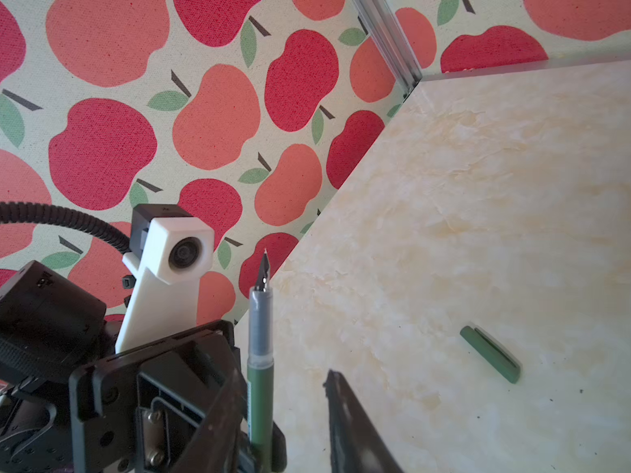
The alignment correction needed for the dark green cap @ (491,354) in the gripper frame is 20.8 cm right and 13.5 cm down.
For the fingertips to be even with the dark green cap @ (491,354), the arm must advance 12.5 cm.
